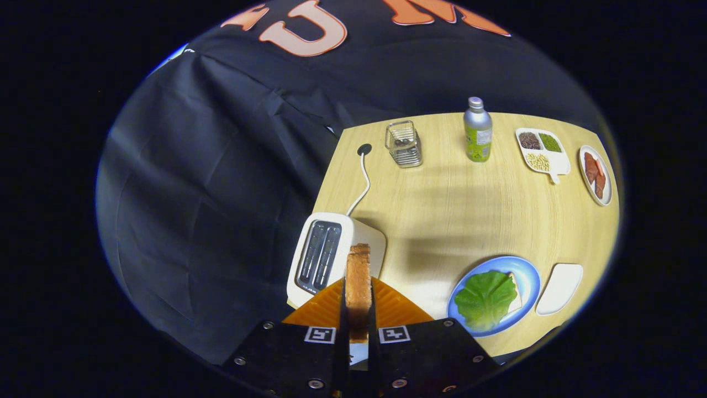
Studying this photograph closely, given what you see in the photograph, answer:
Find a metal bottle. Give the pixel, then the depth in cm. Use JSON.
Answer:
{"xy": [478, 130], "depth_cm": 27.2}

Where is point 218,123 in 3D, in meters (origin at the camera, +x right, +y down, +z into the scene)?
(-0.666, -0.451, 0.574)

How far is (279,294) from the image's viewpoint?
2.394 ft

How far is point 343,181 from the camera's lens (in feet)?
1.99

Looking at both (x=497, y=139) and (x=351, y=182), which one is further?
(x=351, y=182)

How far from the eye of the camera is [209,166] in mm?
570

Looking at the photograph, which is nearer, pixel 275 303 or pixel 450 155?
pixel 450 155

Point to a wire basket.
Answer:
(403, 145)

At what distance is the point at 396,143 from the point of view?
0.47 metres

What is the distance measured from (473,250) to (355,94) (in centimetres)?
79.1

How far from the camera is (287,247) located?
84.7cm

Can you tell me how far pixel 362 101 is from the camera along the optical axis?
0.69m

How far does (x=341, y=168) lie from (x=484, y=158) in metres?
0.47

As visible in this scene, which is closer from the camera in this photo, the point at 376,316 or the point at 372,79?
the point at 376,316

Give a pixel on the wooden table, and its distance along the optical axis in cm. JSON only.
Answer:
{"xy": [442, 209], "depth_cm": 39.3}

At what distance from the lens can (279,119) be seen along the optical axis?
77.2 centimetres

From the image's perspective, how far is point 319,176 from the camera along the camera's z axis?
1.07 m

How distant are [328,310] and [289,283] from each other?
0.27 metres

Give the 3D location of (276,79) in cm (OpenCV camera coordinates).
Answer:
(-38.6, -68.2, 57.9)

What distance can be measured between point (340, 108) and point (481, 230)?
87.1 cm

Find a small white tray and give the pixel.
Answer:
[560,287]

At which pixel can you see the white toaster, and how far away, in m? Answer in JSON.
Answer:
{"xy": [331, 255], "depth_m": 0.297}

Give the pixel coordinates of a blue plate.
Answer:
(527, 276)
